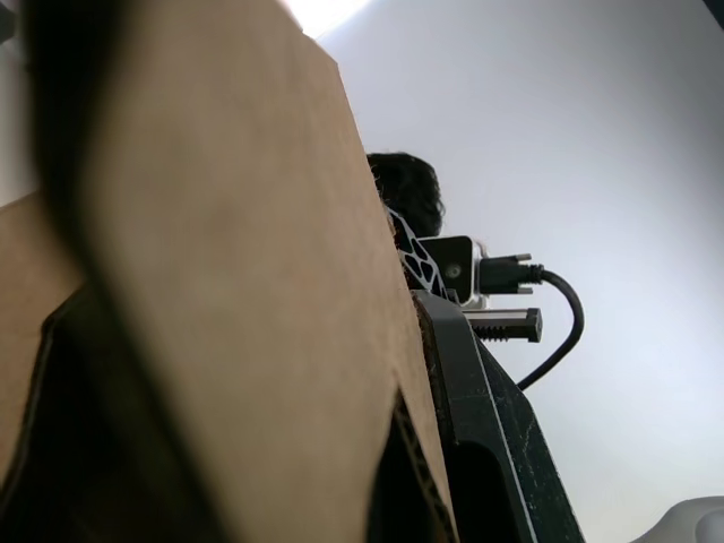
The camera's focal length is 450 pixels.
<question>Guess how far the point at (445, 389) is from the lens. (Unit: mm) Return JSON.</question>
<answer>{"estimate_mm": 64}</answer>
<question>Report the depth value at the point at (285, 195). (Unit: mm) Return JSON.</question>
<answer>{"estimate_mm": 66}</answer>
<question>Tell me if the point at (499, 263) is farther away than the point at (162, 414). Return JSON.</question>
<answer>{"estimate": true}</answer>
